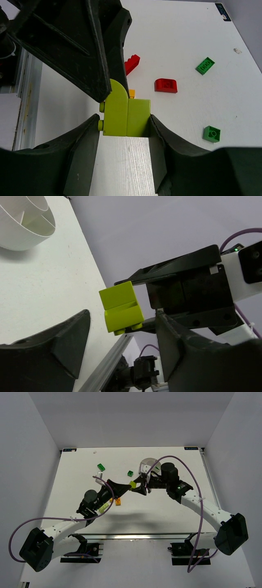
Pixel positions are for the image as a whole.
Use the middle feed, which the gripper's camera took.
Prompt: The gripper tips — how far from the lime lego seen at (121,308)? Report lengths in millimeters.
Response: Roughly 7 mm

